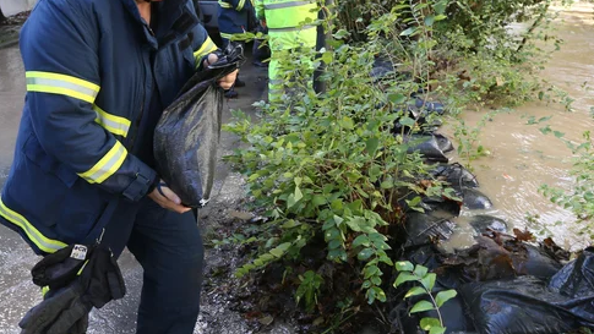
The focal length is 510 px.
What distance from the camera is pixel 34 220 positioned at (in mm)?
1785

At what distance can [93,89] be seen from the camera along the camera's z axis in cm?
158

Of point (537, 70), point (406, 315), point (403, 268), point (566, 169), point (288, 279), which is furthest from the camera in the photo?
point (537, 70)

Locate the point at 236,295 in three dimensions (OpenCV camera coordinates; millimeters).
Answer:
(-313, 672, 2672)

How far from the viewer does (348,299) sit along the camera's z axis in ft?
7.50

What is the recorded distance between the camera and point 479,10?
19.8 ft

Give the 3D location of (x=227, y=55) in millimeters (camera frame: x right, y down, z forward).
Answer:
(-261, -418, 1903)

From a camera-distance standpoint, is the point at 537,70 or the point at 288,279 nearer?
the point at 288,279

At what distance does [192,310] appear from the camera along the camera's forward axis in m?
2.13

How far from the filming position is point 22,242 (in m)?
3.25

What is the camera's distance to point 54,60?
1.49 meters

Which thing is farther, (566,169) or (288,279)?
(566,169)

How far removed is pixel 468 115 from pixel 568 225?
2.41 meters

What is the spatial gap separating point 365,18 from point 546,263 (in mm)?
5510

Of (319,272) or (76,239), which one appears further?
(319,272)

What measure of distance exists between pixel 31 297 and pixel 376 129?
80.8 inches

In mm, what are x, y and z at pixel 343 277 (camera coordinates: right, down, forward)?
(213, 503, 2333)

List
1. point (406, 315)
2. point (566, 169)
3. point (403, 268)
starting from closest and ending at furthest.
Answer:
1. point (403, 268)
2. point (406, 315)
3. point (566, 169)

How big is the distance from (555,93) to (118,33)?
4.87 metres

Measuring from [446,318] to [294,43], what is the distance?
1.99m

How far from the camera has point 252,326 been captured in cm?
247

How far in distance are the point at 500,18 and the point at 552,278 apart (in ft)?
15.2

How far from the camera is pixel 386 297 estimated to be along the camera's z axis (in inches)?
85.7
